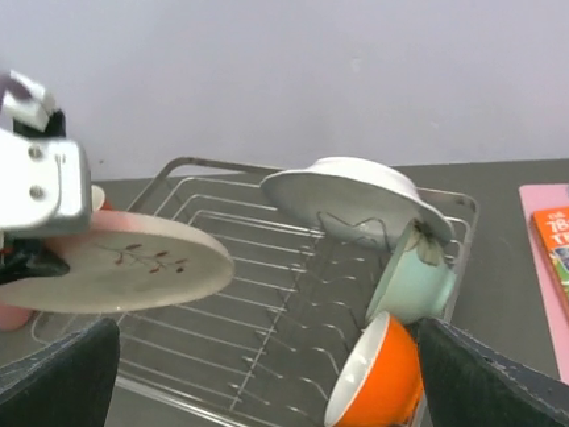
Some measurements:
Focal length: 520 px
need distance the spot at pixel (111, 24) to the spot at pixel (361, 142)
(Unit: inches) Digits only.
15.0

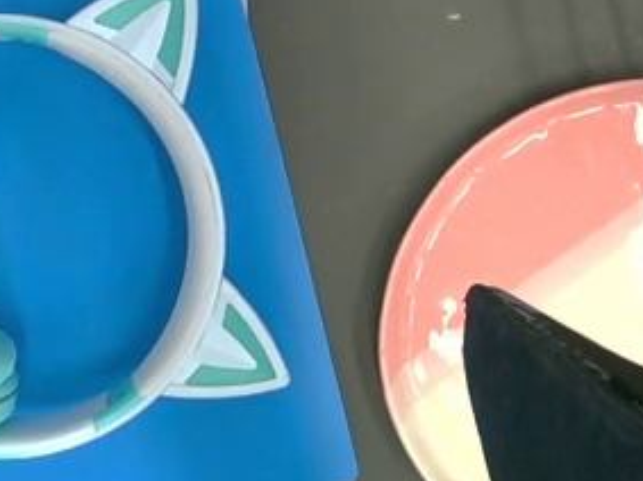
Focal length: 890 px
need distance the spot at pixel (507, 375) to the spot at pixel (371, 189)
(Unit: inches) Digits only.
9.8

